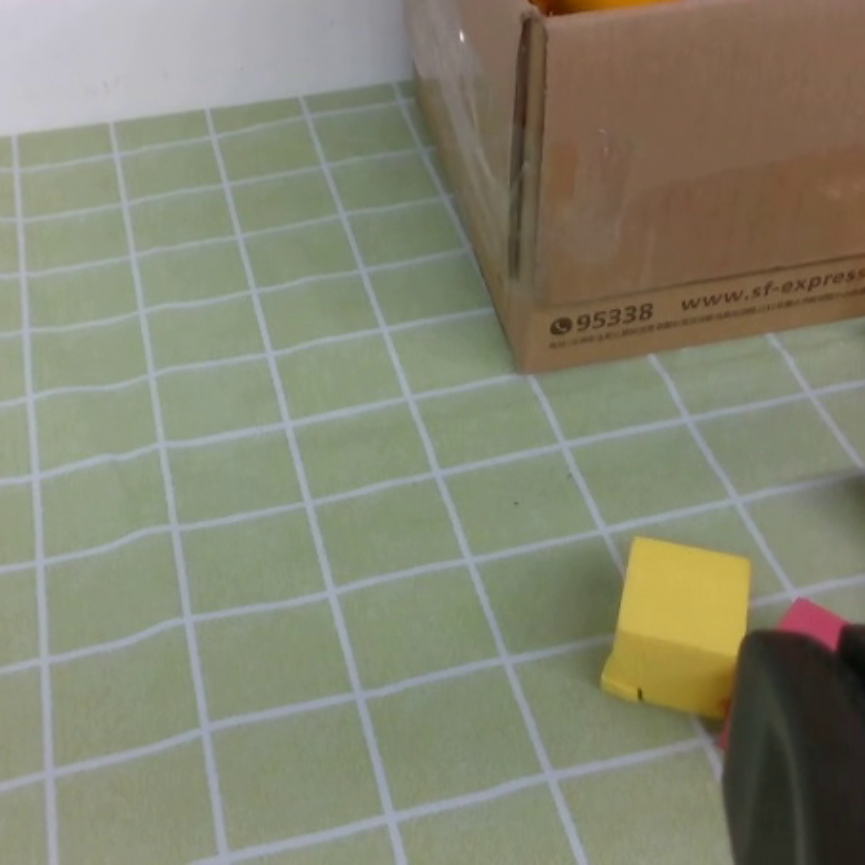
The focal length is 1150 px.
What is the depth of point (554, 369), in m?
0.48
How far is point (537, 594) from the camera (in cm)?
40.4
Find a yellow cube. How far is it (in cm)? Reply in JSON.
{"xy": [682, 625], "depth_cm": 35.0}
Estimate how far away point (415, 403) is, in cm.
47.1
